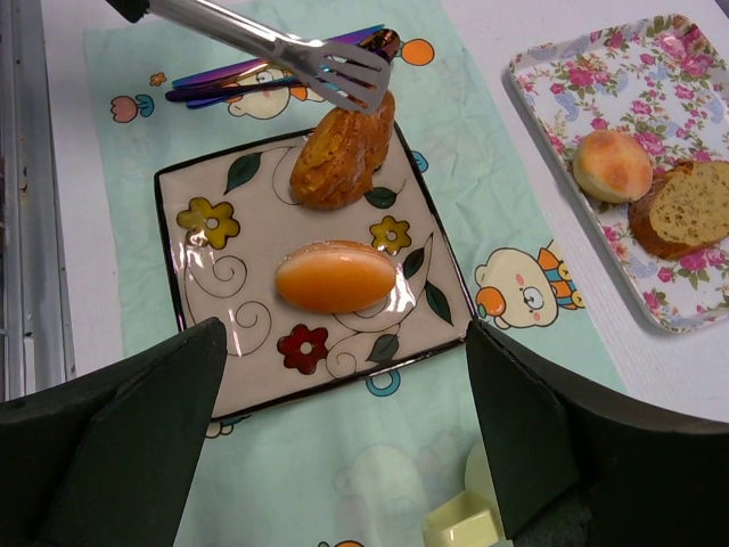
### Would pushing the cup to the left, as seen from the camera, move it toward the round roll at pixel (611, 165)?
No

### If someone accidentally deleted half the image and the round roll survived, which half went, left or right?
Left

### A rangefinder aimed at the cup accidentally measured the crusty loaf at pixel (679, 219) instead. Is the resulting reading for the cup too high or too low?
Too high

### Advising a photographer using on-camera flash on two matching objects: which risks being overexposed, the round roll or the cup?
The cup

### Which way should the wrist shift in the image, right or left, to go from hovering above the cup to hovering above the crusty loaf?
Right

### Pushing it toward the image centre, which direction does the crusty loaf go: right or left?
Left

